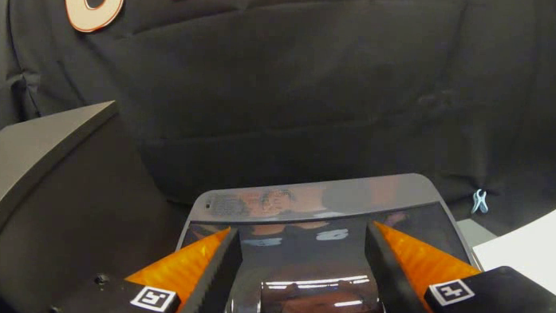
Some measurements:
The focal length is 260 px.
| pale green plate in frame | nope |
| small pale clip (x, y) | 479,200 |
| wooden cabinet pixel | can't see any wooden cabinet |
